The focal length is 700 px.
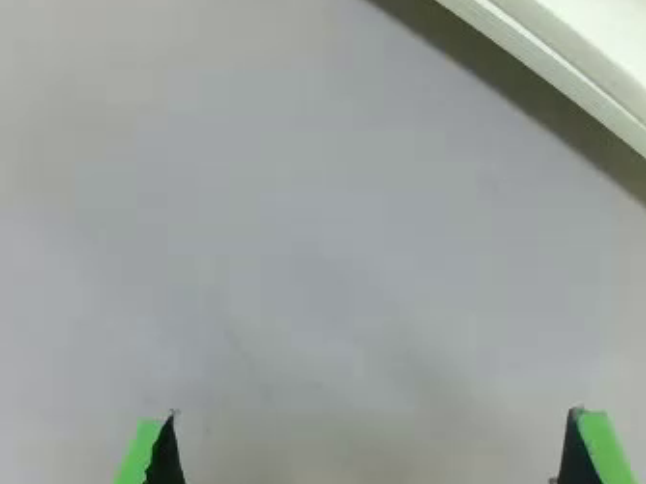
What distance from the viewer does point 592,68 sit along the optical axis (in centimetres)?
21.2

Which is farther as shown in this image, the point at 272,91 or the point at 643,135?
the point at 272,91

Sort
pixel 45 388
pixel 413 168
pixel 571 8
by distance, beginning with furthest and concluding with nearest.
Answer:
pixel 413 168 > pixel 45 388 > pixel 571 8

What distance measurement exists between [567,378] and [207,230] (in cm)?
14.9

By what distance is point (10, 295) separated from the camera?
0.802 ft

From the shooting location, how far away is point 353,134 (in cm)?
26.3

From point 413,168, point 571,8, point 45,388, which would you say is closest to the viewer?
point 571,8

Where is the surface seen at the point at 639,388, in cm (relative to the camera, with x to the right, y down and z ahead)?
(12.7, 5.9, 25.8)

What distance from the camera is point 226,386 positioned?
24.6 cm

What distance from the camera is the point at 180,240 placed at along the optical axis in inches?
9.94

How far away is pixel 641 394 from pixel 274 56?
0.199 m

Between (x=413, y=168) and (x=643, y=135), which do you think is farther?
(x=413, y=168)

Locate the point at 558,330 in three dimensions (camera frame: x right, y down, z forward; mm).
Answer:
(91, 34, 259)

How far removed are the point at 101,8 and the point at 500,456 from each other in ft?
0.772

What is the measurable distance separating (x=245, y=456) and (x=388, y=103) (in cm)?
14.3

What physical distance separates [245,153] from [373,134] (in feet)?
0.160

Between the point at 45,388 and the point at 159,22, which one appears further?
the point at 159,22

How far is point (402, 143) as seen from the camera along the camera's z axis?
0.264 metres

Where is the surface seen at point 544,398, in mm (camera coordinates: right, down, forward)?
(85, 60, 255)

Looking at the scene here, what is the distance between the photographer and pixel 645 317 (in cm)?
26.3

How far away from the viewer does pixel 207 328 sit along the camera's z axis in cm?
24.9

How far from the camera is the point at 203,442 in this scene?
9.55 inches

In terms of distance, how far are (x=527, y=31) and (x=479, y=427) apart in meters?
0.143
